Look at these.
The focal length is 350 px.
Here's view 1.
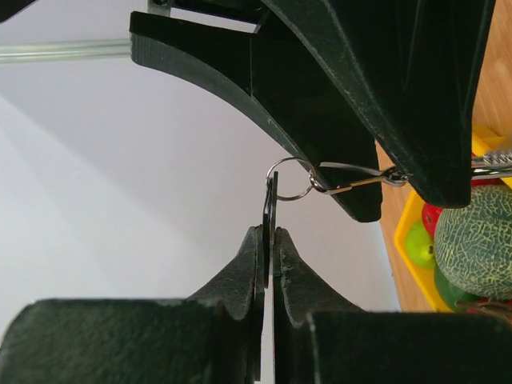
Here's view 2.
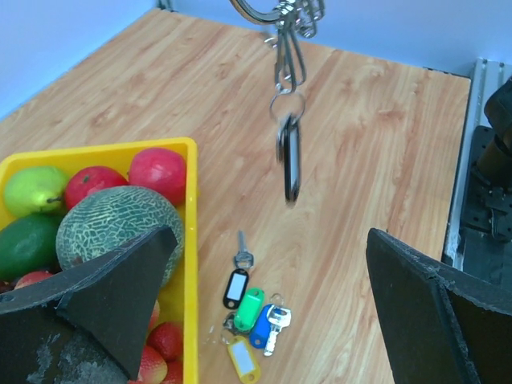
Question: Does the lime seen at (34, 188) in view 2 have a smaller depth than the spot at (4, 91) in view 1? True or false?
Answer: true

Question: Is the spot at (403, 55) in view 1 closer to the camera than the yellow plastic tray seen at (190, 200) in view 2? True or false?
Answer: true

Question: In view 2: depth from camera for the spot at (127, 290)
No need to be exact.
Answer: about 0.11 m

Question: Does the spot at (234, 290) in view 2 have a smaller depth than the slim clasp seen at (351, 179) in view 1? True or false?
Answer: false

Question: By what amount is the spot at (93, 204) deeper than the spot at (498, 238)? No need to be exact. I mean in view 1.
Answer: about 0.45 m

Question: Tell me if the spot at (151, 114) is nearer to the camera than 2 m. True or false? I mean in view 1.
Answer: true

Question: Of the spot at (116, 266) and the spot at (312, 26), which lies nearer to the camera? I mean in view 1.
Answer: the spot at (312, 26)

